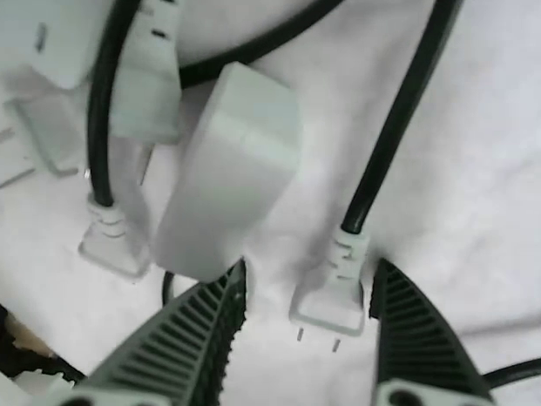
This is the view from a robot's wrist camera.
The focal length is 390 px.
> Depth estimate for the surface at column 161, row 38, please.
~9.1 centimetres.
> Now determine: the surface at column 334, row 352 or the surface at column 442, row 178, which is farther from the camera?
The surface at column 334, row 352.
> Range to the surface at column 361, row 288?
~11.3 centimetres.
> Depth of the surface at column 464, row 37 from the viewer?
~7.9 centimetres.
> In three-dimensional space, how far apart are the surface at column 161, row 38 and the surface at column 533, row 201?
~9.5 centimetres.
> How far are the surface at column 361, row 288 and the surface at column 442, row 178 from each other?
~3.9 centimetres.
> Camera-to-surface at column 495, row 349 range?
~12.2 centimetres.
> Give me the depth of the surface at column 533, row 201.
~9.3 centimetres.
